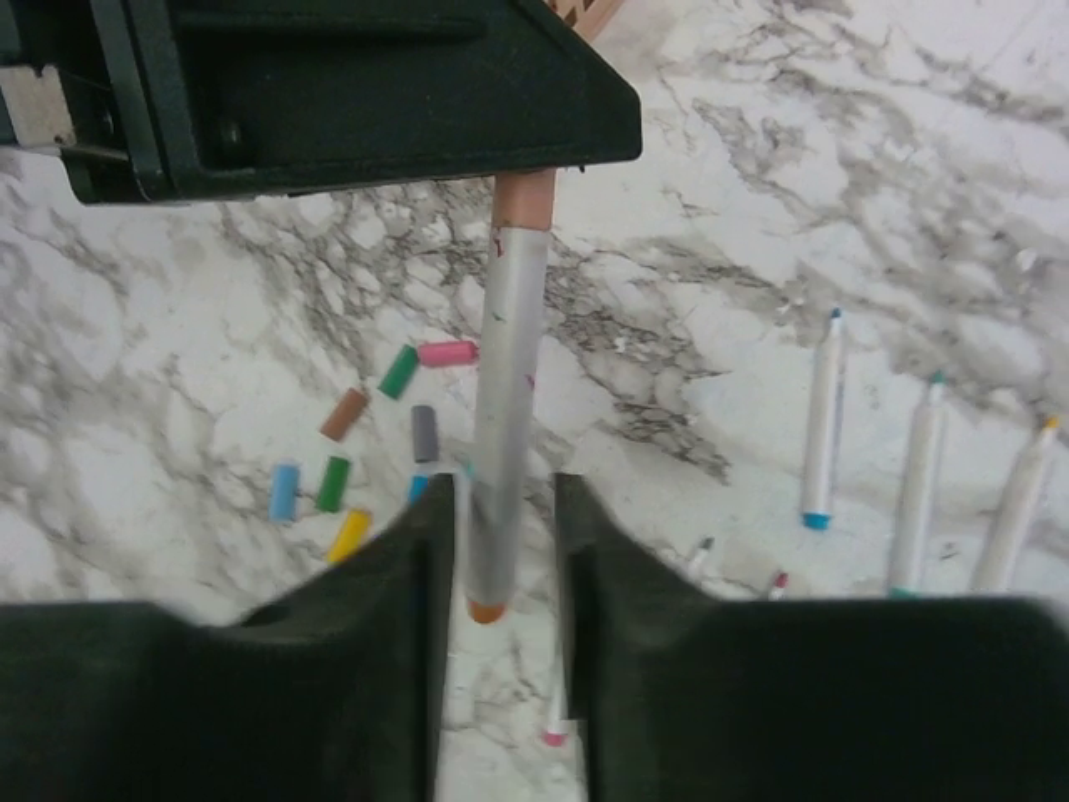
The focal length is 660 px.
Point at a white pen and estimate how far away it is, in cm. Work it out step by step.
Position in the image: (825, 401)
Endpoints: (814, 528), (835, 310)
Size in pixels = sqrt((835 - 814)**2 + (528 - 310)**2) = 219 px
Actual size ~ 11.0 cm
Depth = focal length * actual size / size in pixels = 660 * 11.0 / 219 = 33.2 cm
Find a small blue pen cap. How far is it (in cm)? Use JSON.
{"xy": [819, 522], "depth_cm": 30.9}
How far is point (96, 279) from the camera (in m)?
0.437
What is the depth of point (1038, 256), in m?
0.324
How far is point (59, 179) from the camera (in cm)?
46.3
